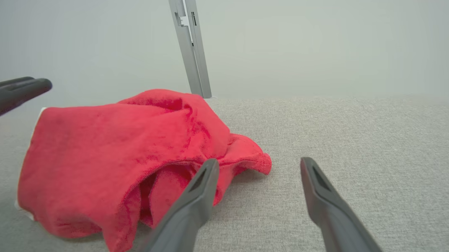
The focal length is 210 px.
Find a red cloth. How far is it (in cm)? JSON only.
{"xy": [116, 156], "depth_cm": 15.7}
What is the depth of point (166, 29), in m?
0.623
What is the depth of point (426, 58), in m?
0.613
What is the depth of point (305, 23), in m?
0.588
